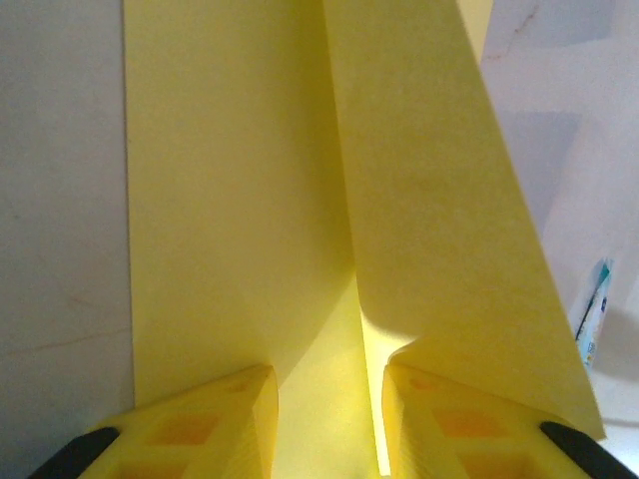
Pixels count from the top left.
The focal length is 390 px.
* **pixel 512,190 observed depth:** 3 in
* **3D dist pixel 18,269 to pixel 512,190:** 3 in
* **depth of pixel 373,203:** 3 in
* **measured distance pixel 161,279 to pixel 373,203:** 2 in
